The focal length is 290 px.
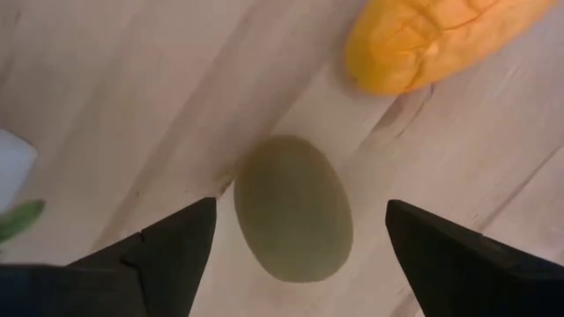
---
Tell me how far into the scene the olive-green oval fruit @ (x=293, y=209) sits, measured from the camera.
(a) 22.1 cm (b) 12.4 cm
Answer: (b)
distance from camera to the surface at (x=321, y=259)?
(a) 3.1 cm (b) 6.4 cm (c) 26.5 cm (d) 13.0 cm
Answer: (d)
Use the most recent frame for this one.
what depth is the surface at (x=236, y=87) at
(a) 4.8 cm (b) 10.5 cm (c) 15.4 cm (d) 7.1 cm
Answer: (c)
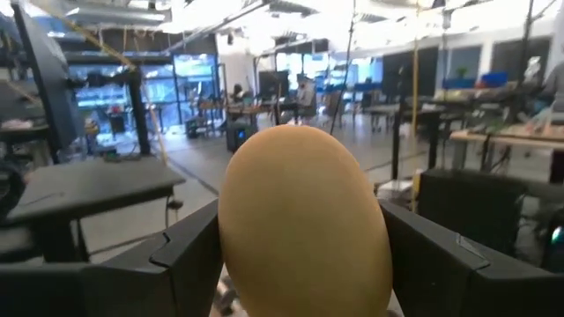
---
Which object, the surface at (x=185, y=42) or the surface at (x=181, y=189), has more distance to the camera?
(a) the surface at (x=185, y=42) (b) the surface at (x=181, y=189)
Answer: (a)
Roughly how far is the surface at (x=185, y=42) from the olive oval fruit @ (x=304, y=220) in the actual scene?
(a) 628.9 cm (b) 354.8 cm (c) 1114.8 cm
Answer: (a)
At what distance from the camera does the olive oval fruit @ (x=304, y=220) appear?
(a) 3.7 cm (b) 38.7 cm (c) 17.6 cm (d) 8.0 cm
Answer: (d)
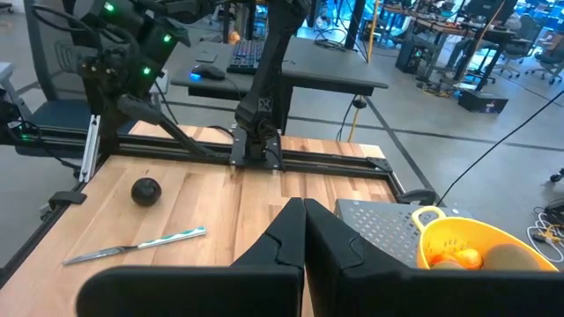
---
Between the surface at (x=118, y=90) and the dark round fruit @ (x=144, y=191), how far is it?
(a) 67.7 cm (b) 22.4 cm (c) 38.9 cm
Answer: (b)
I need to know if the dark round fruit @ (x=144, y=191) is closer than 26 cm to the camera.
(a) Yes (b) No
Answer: (b)
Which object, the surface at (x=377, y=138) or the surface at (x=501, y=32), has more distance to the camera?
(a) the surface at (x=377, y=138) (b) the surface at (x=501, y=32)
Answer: (b)
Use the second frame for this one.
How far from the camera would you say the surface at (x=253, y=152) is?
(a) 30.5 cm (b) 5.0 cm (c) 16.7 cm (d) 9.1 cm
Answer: (d)
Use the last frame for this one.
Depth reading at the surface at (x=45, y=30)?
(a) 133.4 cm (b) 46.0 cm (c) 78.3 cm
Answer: (a)
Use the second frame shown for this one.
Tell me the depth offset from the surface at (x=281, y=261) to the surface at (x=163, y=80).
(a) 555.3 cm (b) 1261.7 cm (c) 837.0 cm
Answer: (a)
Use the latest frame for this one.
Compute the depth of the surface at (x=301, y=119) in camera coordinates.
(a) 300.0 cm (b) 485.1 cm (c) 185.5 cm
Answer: (a)
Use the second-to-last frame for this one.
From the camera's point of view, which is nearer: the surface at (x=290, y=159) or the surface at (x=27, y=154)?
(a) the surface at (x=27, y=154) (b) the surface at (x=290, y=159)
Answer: (b)
